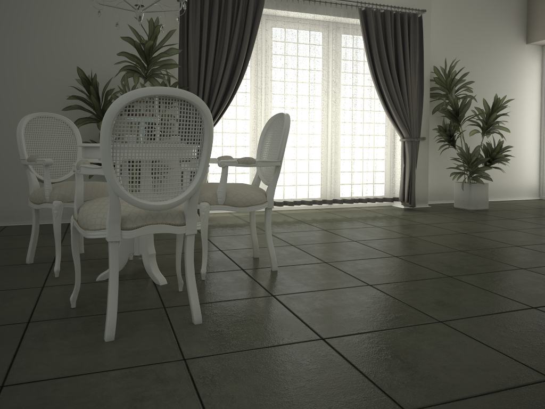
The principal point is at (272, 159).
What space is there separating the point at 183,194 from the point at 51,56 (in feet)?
11.9

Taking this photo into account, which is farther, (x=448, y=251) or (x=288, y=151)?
(x=288, y=151)

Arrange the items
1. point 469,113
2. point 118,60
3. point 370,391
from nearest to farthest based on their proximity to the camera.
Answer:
1. point 370,391
2. point 118,60
3. point 469,113

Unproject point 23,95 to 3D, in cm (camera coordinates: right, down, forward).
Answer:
(-256, -66, 484)

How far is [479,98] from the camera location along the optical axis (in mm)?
7243

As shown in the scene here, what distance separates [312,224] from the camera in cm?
501

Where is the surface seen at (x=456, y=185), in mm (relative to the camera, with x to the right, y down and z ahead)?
(2542, 345, 6496)

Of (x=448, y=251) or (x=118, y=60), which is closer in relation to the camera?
(x=448, y=251)

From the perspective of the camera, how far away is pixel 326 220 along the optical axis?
17.3 feet

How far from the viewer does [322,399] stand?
1521mm

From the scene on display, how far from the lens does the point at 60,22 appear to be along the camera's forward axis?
4933 millimetres

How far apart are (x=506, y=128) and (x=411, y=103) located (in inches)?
56.7

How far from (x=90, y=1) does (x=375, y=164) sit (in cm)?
391

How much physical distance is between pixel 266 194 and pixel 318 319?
3.46ft

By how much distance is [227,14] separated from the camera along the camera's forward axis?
5.28 meters

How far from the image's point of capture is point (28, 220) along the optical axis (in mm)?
4881

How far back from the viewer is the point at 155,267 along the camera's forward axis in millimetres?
2842

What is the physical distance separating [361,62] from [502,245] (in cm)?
302

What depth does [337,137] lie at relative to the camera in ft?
19.9

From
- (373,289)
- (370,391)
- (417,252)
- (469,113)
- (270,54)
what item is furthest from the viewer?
(469,113)

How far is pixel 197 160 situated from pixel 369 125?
14.2 ft

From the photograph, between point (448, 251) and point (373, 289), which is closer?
point (373, 289)

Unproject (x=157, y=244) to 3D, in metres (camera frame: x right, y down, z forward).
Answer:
(-0.96, 0.70, 3.93)
